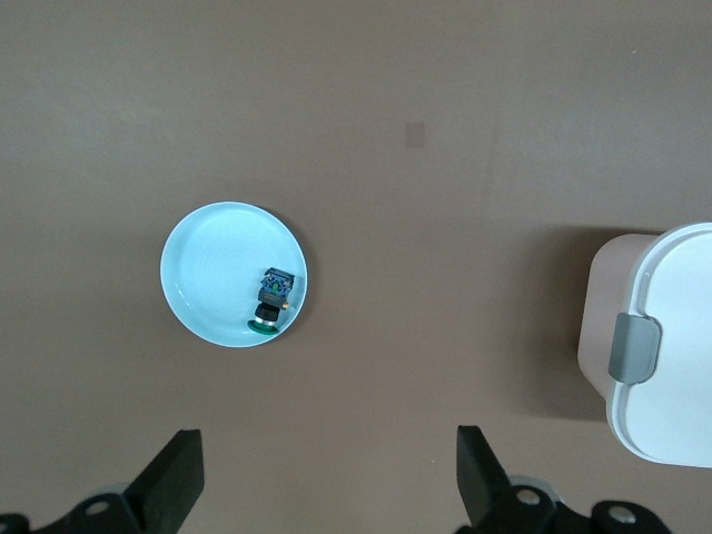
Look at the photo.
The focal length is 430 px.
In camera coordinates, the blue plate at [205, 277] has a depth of fifty-five centimetres.
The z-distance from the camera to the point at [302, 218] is fifty-three centimetres.
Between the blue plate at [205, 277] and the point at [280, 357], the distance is fourteen centimetres.
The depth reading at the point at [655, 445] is forty-one centimetres.
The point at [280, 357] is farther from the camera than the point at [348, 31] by eight centimetres.
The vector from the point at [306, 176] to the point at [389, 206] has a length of eleven centimetres.
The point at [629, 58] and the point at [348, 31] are thirty-two centimetres apart.
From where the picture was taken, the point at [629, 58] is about forty-nine centimetres away.
